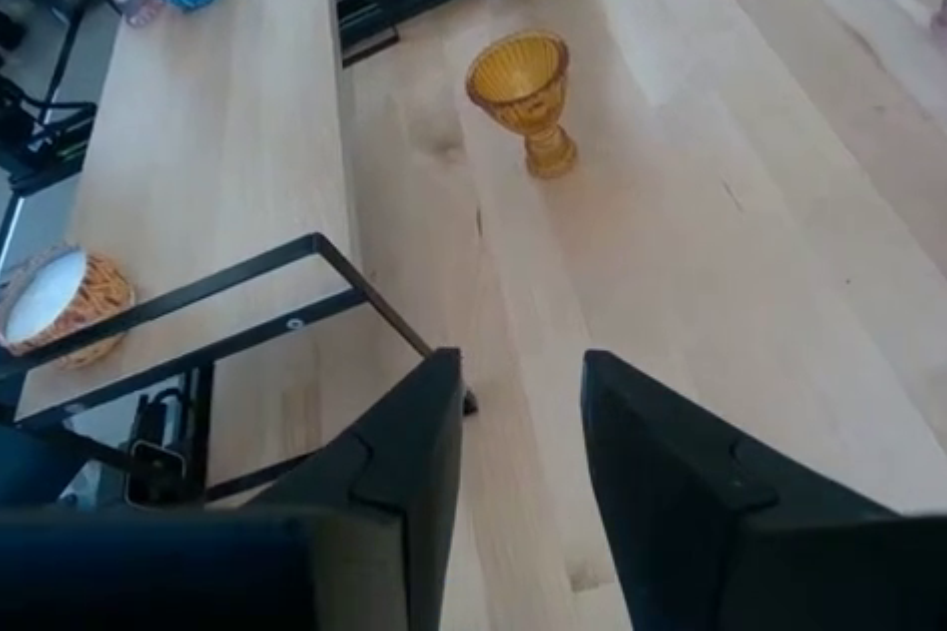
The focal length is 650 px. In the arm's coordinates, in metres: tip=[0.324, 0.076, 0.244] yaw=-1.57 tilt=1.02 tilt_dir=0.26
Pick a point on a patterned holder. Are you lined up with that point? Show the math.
Patterned holder: at (103, 299)
Spot straight below the gripper: (699, 596)
Error right in the image ≈ -0.239 m
Error up in the image ≈ 0.120 m
Image right, in the arm's axes = (cos(yaw), sin(yaw)) = (cos(-1.57), sin(-1.57)) = (0.001, -1.000)
Image up, in the arm's axes = (-sin(yaw), cos(yaw)) = (1.000, 0.001)
Move = error right × image right + error up × image up = -0.239 × (0.001, -1.000) + 0.120 × (1.000, 0.001) = (0.120, 0.239) m
Target = tip + move = (0.324, 0.076) + (0.120, 0.239) = (0.444, 0.315) m
Length of the move = √(0.120² + 0.239²) = 0.267 m
Lined up (within 0.02 m)? 0.267 ≥ 0.02, so no
